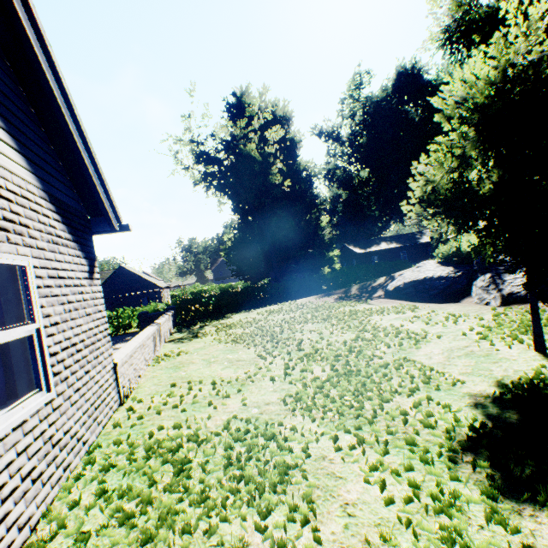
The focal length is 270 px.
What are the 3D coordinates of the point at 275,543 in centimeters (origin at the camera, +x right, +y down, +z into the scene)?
(1, 197, 201)

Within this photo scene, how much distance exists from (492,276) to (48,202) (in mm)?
11006

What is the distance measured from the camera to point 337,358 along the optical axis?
5.66 m

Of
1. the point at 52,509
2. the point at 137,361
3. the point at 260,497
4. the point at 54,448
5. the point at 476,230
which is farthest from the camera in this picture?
the point at 137,361

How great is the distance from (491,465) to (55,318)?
4921mm

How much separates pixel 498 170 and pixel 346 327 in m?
5.28

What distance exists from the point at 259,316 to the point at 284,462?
10.5m

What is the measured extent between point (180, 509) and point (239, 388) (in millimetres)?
2543

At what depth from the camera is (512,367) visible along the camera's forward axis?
165 inches

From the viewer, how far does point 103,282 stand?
4191cm

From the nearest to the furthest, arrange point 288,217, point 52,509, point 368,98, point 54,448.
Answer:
point 52,509
point 54,448
point 288,217
point 368,98

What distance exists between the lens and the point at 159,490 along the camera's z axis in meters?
2.67

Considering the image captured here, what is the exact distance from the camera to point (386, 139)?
36531 mm

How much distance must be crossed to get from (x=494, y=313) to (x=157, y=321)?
10424mm

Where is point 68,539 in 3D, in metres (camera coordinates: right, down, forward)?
(-1.75, 2.27, 2.34)

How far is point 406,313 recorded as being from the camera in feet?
29.0

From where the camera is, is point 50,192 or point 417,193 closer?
point 50,192

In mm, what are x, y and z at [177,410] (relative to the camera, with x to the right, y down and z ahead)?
(-1563, 2216, 4445)

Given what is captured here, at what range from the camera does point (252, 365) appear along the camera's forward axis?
20.6ft

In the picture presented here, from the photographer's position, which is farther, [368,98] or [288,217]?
[368,98]

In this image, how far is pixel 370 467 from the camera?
104 inches

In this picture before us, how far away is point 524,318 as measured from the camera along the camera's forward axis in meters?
6.33
